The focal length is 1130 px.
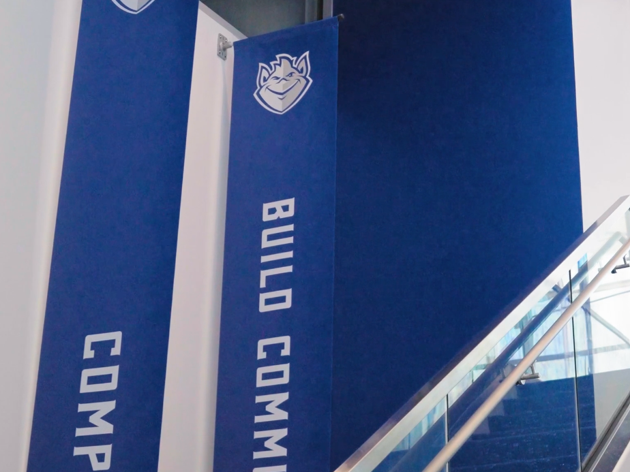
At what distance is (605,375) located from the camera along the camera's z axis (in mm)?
4345

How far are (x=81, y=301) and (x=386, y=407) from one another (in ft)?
7.55

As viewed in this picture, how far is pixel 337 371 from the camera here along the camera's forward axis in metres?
5.98

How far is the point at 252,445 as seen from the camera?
475 centimetres

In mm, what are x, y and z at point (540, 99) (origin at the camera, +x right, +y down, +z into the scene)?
(1149, -698, 5685)

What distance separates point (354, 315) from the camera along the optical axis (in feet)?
19.7

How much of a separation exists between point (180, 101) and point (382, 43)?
2561 mm

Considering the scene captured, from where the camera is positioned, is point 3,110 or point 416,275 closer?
point 3,110

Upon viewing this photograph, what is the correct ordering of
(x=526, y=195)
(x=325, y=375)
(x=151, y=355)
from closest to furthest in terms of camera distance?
1. (x=151, y=355)
2. (x=325, y=375)
3. (x=526, y=195)

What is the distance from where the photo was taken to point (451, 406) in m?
3.10

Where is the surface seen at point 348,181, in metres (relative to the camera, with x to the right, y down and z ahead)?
(0.19, -0.30, 6.23)

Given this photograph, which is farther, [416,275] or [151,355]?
[416,275]

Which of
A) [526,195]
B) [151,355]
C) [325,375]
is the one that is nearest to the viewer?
[151,355]

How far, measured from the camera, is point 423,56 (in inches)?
241

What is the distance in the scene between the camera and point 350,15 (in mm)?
6420

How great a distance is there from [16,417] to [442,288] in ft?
7.70

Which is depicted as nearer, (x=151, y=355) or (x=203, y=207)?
(x=151, y=355)

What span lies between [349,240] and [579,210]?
133cm

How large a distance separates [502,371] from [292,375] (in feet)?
4.96

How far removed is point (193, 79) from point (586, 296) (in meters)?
2.22

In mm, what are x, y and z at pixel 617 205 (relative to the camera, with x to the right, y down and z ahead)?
(1306, -131, 4781)

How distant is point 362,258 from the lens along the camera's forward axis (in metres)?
6.06

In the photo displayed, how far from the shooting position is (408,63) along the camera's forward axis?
617 cm
